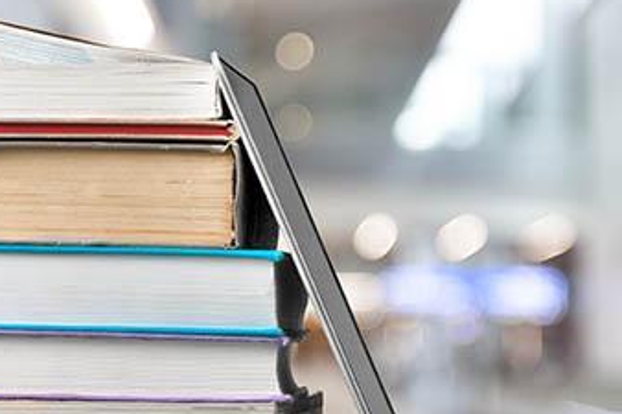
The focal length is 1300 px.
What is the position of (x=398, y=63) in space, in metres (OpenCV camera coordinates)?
(0.77, -1.25, 11.44)

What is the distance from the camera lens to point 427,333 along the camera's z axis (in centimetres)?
1409

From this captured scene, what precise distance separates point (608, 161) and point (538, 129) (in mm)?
753

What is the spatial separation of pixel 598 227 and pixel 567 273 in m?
0.59

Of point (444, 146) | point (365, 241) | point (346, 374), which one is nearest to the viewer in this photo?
point (346, 374)

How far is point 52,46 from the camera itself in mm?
851

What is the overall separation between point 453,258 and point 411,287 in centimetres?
171

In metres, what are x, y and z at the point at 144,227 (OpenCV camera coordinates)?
(-0.10, 0.01, 0.82)

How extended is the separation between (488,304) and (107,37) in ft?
31.7

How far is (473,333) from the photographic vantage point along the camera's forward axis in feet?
45.1

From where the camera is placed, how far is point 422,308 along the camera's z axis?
14.3 metres

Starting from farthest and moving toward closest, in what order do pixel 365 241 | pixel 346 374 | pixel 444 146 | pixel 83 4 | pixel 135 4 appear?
1. pixel 365 241
2. pixel 444 146
3. pixel 135 4
4. pixel 83 4
5. pixel 346 374

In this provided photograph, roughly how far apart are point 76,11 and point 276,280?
9.12 feet

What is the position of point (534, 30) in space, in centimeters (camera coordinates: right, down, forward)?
(204, -161, 1185)

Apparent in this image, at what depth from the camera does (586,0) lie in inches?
476

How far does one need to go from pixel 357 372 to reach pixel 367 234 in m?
13.3

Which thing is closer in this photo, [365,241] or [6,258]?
[6,258]

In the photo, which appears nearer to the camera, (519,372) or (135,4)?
(135,4)

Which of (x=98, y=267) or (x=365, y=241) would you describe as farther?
(x=365, y=241)

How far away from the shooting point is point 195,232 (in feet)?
2.68

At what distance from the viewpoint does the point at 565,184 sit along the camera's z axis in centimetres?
1194

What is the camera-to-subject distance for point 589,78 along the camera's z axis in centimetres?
1228

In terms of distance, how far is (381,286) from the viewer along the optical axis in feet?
55.9
